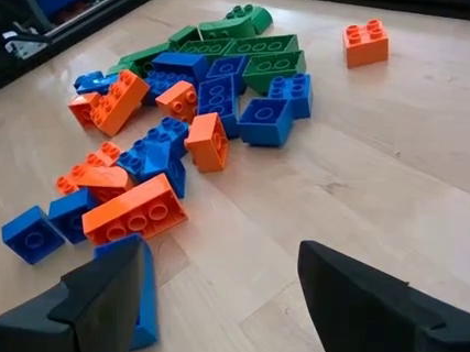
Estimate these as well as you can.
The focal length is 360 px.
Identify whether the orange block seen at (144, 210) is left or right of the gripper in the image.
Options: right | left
left
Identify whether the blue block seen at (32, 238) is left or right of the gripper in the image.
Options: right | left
left
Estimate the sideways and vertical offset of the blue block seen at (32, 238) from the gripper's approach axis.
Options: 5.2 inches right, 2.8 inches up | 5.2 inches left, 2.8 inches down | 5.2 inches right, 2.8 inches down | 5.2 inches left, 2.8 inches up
5.2 inches left, 2.8 inches down
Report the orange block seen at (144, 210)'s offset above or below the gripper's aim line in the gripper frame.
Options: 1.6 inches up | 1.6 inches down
1.6 inches down
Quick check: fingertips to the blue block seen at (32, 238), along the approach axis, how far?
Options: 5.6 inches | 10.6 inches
5.6 inches
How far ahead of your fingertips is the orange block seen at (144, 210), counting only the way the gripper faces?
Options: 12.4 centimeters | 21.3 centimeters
12.4 centimeters
